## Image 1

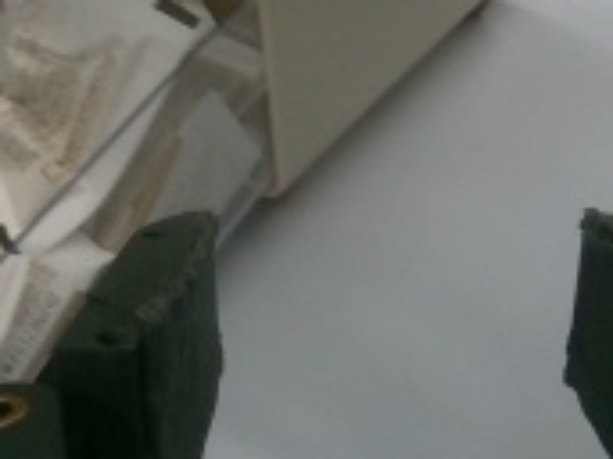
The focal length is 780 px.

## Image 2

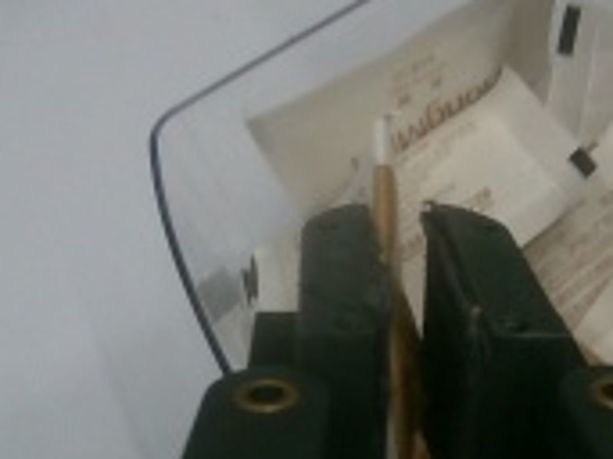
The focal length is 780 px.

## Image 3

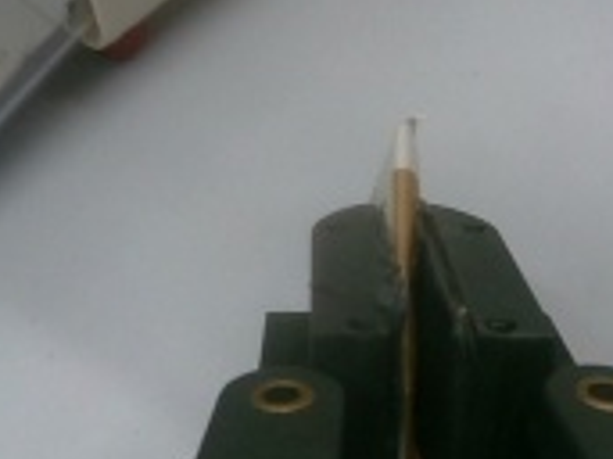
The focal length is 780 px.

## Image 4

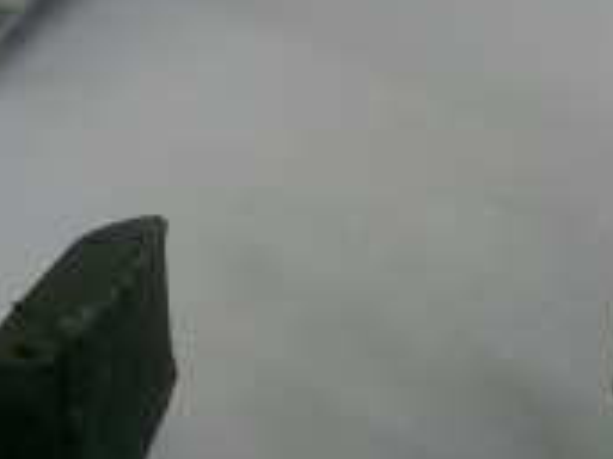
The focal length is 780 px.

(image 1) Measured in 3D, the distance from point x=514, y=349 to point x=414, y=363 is 27 mm.
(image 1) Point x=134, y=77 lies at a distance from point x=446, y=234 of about 105 mm.
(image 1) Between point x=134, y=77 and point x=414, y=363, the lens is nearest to point x=134, y=77.
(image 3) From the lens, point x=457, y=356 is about 76 mm away.
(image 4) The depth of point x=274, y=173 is 145 mm.
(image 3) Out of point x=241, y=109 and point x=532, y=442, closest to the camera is point x=532, y=442.
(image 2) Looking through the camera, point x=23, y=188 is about 206 mm away.
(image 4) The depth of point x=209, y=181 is 145 mm.
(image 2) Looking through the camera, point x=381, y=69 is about 146 mm away.
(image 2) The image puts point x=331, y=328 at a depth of 78 mm.
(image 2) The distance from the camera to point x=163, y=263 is 191 mm.
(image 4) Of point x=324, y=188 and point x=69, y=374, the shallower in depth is point x=69, y=374.
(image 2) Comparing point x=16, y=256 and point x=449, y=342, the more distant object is point x=16, y=256.
